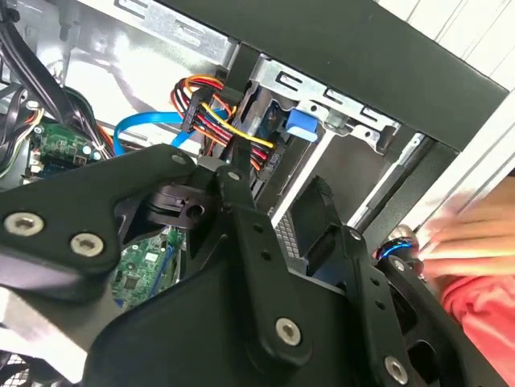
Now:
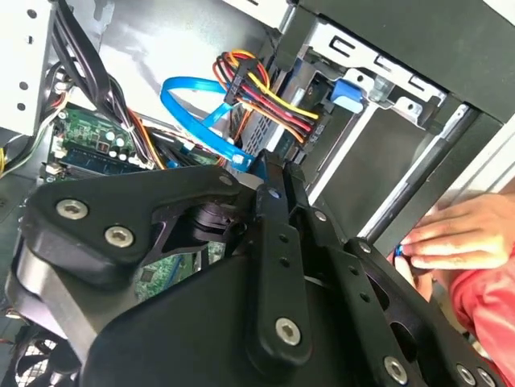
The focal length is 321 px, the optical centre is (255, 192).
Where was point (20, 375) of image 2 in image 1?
[3, 383]
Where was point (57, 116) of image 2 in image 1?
[33, 131]
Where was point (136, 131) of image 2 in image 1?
[107, 148]
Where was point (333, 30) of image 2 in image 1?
[279, 66]
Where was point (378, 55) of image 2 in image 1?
[327, 88]
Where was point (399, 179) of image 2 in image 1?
[361, 202]
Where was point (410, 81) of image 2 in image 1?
[362, 112]
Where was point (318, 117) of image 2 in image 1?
[273, 146]
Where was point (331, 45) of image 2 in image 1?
[278, 80]
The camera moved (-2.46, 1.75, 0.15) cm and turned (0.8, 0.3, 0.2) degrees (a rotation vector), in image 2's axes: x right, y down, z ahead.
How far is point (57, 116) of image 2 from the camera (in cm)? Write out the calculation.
Same point in image 1: (33, 131)
Lens distortion: small
With the camera's turn undone = (33, 131) rotated by (-0.8, -0.3, -0.2) degrees = (31, 136)
Parallax in x = 31 − 57 = -26 px
Pixels from centre = 31 − 255 = -224 px
Depth = (focal length × move right − pixels from centre × move ahead) / parallax = (321 × (-2.46) − (-224) × 0.15) / (-26) = (-789.66 − (-33.6)) / (-26) = -756.06 / (-26) = 29.1 cm
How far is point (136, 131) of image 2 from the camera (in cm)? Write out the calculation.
Same point in image 1: (107, 148)
Lens distortion: small
With the camera's turn undone = (107, 148) rotated by (-0.8, -0.3, -0.2) degrees = (105, 153)
Parallax in x = 105 − 136 = -31 px
Pixels from centre = 105 − 255 = -150 px
Depth = (focal length × move right − pixels from centre × move ahead) / parallax = (321 × (-2.46) − (-150) × 0.15) / (-31) = (-789.66 − (-22.5)) / (-31) = -767.16 / (-31) = 24.7 cm
